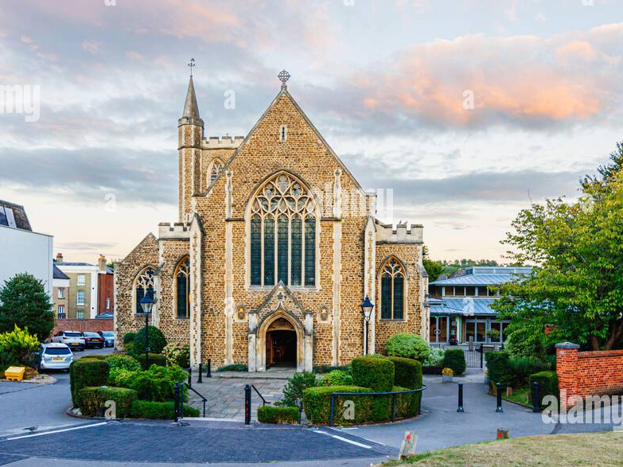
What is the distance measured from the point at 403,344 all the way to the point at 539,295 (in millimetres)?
9596

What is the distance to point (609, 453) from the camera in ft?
30.3

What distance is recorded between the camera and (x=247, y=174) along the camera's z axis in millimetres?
27740

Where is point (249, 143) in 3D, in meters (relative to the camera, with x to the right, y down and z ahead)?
(-3.21, -4.75, 27.96)

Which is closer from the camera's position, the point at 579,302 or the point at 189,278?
the point at 579,302

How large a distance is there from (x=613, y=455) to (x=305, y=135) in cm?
2161

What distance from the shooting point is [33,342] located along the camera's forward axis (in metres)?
25.1

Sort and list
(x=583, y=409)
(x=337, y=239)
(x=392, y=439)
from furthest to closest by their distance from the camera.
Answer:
(x=337, y=239) > (x=583, y=409) > (x=392, y=439)

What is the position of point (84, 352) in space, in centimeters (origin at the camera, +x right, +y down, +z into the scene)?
(-1600, 850, 3823)

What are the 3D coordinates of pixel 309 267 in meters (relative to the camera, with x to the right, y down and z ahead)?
(-0.03, 1.80, 27.34)

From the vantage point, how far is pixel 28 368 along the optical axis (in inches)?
945

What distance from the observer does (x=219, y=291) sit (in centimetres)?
2739

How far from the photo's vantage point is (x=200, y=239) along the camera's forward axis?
27304 mm

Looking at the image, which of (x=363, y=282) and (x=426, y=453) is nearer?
(x=426, y=453)

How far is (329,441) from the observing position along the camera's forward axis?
12063 millimetres

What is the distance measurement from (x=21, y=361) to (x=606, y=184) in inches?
1045

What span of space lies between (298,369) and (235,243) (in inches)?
285

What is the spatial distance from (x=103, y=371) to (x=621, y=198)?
1799 cm

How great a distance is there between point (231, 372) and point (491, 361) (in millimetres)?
13069

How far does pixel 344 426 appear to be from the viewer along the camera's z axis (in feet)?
45.7

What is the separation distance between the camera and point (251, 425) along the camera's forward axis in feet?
45.4

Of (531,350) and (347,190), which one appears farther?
(347,190)

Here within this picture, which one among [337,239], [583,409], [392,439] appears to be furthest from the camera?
[337,239]
